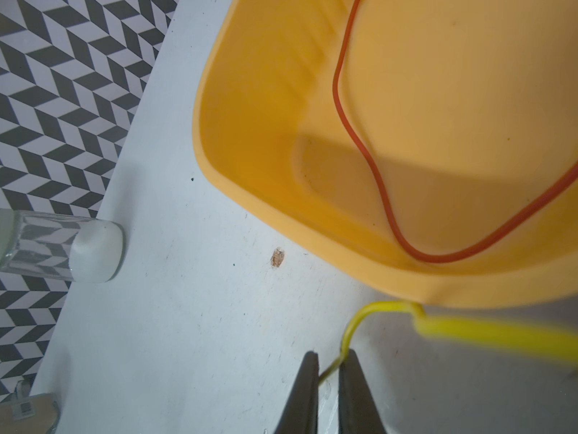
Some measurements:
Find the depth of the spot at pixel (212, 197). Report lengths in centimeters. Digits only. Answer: 22.9
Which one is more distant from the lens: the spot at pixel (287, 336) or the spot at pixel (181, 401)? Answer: spot at pixel (181, 401)
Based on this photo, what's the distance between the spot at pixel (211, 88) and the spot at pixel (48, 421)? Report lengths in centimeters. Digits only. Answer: 38.3
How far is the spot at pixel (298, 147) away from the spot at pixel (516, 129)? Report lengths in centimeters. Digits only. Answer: 11.9
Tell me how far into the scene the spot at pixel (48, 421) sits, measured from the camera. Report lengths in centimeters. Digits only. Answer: 29.3
